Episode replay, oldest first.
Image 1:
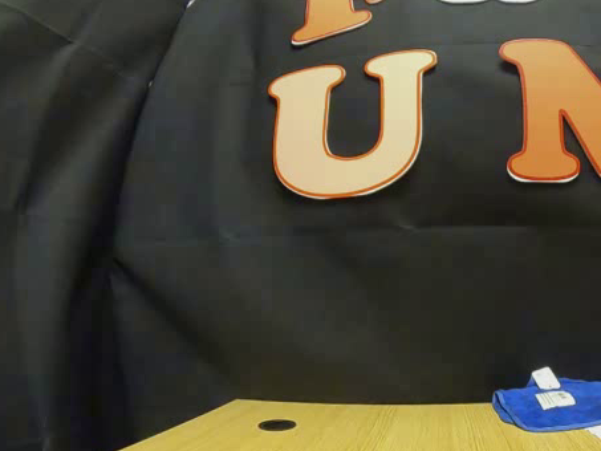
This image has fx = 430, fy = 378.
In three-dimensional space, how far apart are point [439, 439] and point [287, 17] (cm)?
109.5
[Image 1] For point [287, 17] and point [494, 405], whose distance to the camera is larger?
point [287, 17]
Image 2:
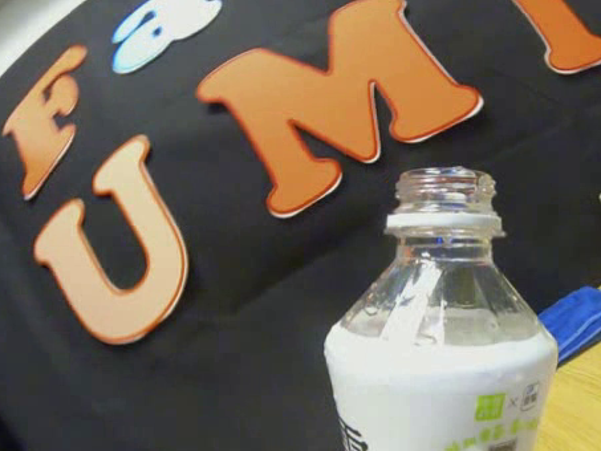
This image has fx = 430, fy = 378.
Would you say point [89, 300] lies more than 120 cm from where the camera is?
no
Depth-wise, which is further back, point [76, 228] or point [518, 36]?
point [76, 228]
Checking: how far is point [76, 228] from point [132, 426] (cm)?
43.9
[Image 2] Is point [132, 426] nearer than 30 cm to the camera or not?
no
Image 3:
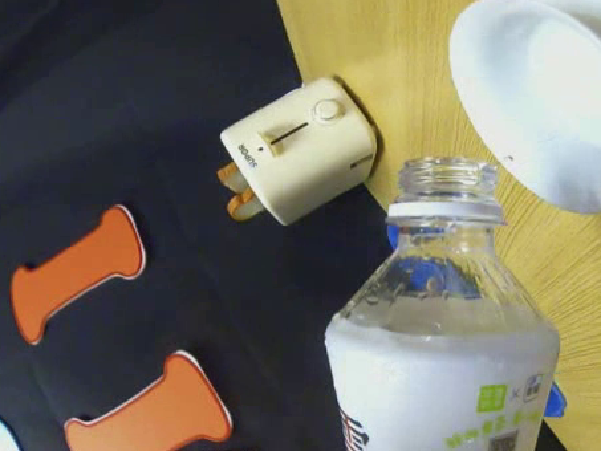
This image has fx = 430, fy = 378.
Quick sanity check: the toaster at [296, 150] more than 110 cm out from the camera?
no
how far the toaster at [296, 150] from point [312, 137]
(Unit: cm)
2.5
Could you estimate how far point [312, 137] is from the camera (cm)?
48.3
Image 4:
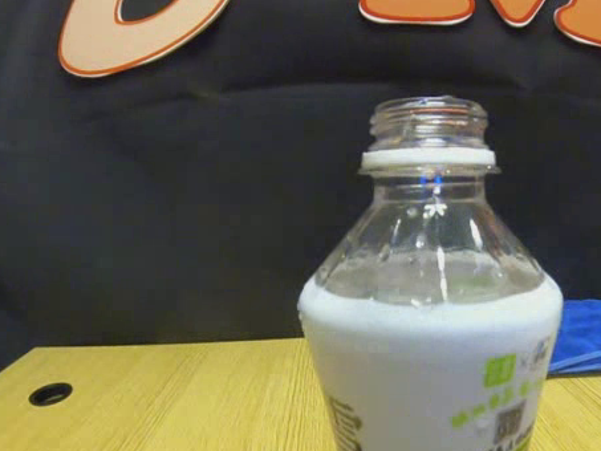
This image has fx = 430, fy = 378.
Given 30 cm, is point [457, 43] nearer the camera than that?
no
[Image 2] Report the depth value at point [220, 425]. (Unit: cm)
68.5
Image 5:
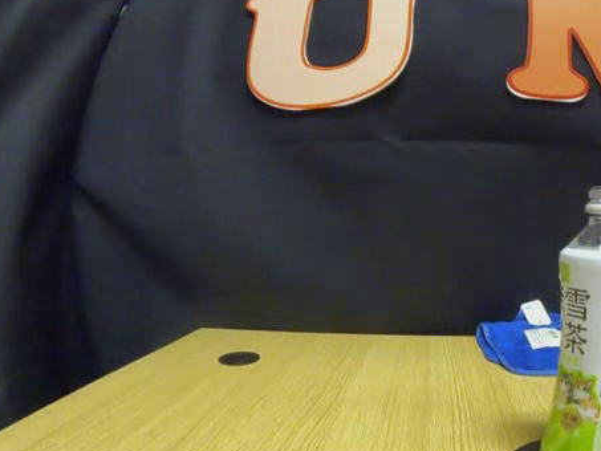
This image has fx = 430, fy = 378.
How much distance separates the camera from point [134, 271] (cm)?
87.2
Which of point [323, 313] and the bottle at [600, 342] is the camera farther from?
point [323, 313]
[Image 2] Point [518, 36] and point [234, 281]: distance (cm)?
70.1
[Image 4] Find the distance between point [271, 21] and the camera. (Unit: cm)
50.4
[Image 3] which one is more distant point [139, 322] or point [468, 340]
point [139, 322]
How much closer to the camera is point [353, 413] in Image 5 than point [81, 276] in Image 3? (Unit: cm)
34.3
